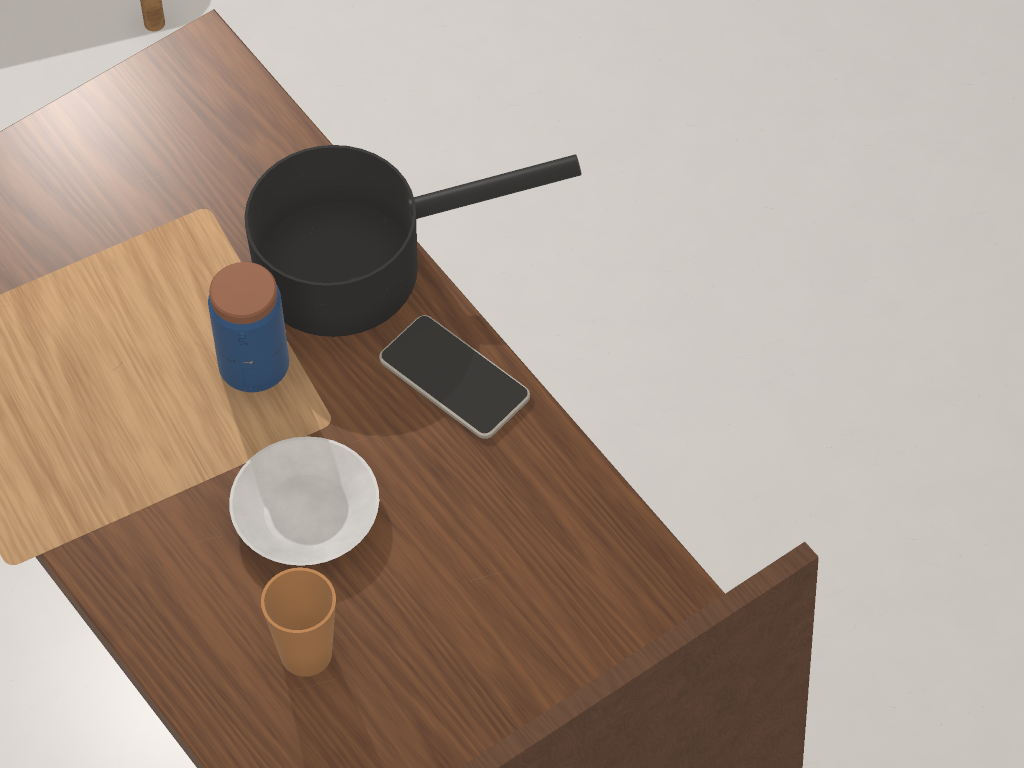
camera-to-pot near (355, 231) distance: 4.03 metres
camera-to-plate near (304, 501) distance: 3.86 metres
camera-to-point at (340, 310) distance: 3.93 metres
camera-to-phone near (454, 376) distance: 3.93 metres
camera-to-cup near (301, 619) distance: 3.77 metres
